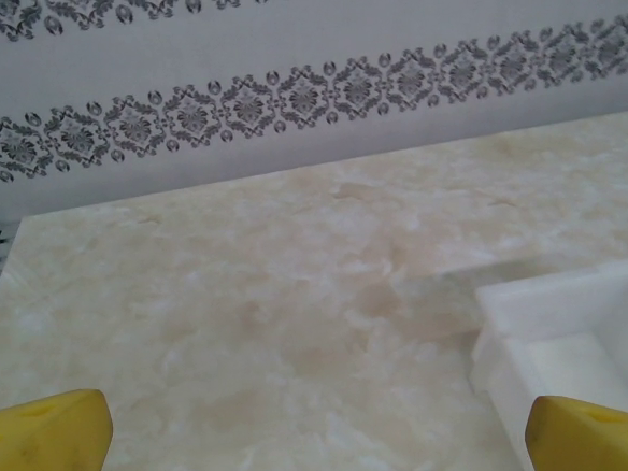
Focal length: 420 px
What is the forward (approach-axis) distance from the jaw tips to the white bin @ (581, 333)?
[A] 201 millimetres [B] 402 millimetres

A

Sideways distance, fingertips to the white bin?
[A] left by 206 millimetres [B] right by 206 millimetres

B

